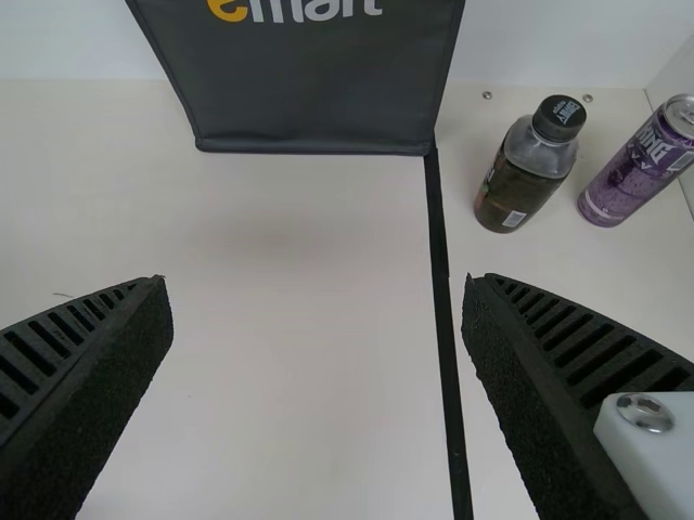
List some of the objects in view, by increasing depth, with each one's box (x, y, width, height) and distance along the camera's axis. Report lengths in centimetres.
- dark plastic bottle: [475, 95, 112, 138], 38.0 cm
- purple can: [578, 94, 116, 133], 38.3 cm
- black emart bag: [126, 0, 338, 155], 44.0 cm

